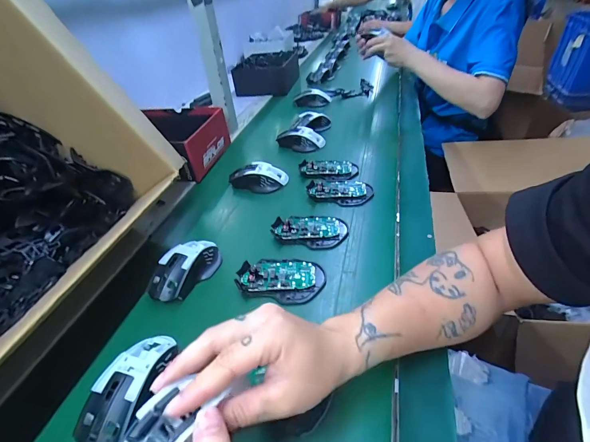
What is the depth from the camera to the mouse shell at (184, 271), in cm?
44.1
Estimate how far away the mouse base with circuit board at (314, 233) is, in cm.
49.4
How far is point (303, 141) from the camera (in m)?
0.71
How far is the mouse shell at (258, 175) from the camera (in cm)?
60.9
